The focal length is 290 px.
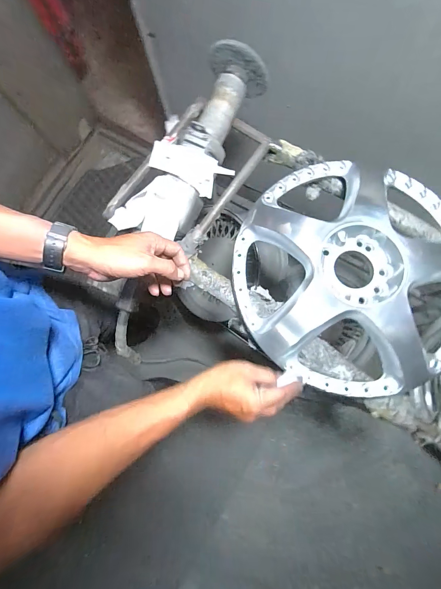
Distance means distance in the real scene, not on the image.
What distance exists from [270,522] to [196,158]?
1.19 meters

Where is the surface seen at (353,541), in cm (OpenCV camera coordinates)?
(45.7, 84.2, 100.0)

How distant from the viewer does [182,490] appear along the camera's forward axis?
1.20 m

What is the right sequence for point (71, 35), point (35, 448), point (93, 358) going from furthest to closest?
point (71, 35)
point (93, 358)
point (35, 448)

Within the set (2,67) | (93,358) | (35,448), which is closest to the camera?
(35,448)

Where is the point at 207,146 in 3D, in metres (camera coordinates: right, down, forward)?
(-0.022, -0.262, 0.509)

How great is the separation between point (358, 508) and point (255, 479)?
0.38 m

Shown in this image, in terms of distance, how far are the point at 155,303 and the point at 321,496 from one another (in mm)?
916

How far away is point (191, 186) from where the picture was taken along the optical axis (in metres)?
0.51

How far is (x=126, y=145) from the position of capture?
1.33 meters

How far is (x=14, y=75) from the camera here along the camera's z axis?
956mm

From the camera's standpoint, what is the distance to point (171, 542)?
114.4 centimetres

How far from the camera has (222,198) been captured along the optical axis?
553 millimetres

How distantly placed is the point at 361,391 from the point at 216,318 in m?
0.56

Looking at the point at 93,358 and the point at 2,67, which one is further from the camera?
the point at 2,67

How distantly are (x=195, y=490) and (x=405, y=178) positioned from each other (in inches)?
50.45

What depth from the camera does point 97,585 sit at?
3.698ft

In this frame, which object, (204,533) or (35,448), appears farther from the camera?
(204,533)

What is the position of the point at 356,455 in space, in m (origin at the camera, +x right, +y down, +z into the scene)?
(0.496, 0.585, 1.056)

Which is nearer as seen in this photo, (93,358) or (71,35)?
(93,358)

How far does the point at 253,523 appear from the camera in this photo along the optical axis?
1.06 meters

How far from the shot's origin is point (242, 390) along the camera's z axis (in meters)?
0.41

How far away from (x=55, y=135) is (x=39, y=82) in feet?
0.63
